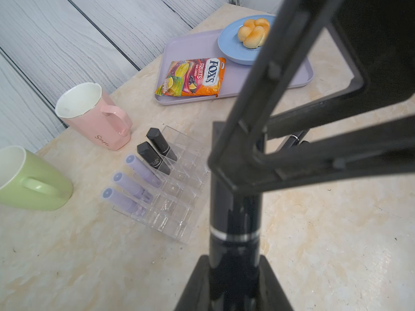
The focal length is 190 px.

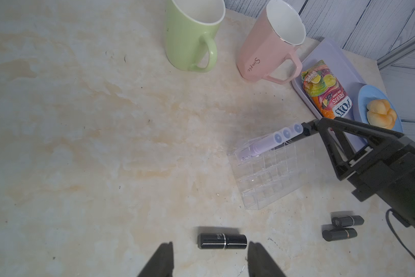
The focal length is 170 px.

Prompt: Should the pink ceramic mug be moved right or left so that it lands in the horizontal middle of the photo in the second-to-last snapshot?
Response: Right.

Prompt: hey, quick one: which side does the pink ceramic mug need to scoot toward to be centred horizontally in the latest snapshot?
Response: Left.

